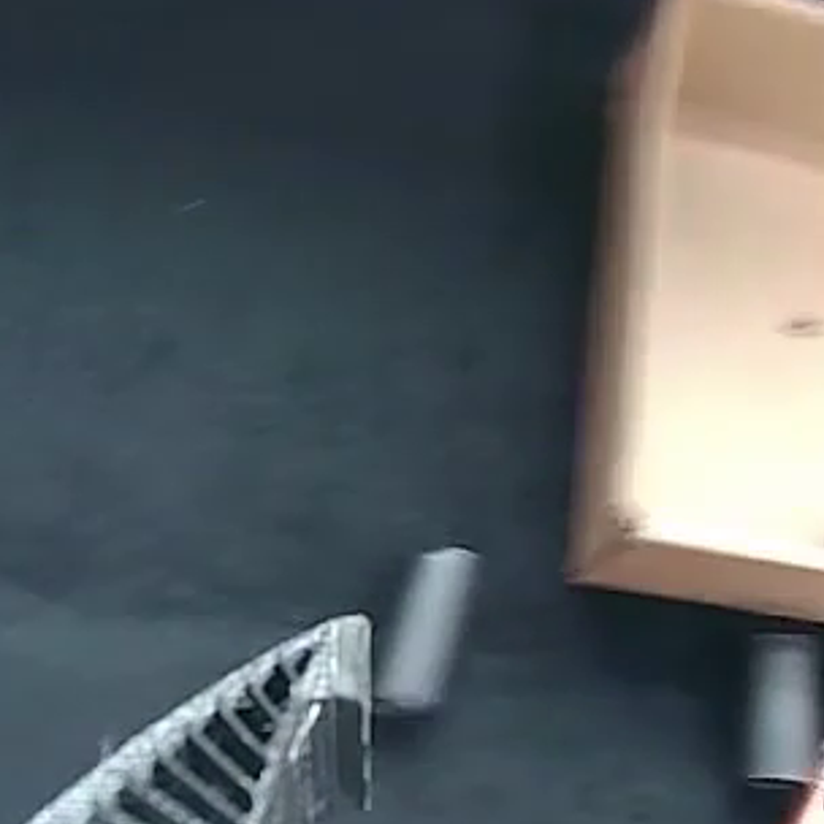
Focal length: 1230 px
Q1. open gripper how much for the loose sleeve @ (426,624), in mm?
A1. About 15 millimetres.

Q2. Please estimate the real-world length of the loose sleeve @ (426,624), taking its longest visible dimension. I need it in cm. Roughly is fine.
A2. About 4 centimetres.

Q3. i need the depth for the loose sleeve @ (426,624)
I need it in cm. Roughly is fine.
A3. About 27 centimetres.

